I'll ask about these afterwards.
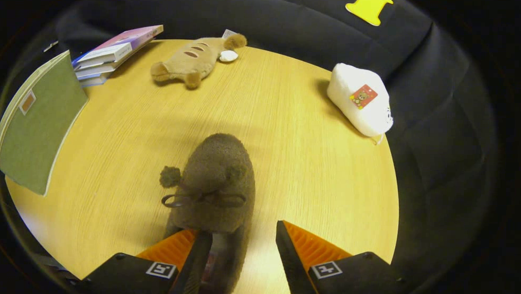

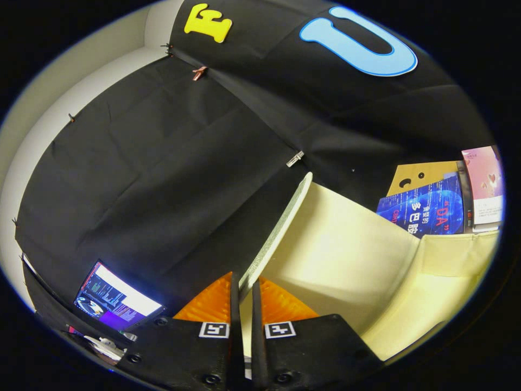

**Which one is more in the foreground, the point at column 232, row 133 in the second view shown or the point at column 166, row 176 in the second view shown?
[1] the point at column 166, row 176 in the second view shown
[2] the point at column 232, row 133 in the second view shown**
[1] the point at column 166, row 176 in the second view shown

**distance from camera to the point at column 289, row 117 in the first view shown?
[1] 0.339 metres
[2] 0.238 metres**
[1] 0.339 metres

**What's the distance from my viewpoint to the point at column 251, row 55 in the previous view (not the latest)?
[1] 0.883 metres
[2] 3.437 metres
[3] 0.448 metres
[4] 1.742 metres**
[3] 0.448 metres

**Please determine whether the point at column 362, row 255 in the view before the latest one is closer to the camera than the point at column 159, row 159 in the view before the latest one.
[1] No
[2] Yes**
[2] Yes

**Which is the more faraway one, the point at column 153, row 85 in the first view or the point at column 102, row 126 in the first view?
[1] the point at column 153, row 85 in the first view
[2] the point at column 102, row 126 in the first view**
[1] the point at column 153, row 85 in the first view

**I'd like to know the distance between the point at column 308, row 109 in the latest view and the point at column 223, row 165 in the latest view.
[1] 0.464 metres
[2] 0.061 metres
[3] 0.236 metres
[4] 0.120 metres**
[1] 0.464 metres

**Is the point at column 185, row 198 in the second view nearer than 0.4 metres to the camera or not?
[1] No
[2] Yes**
[1] No

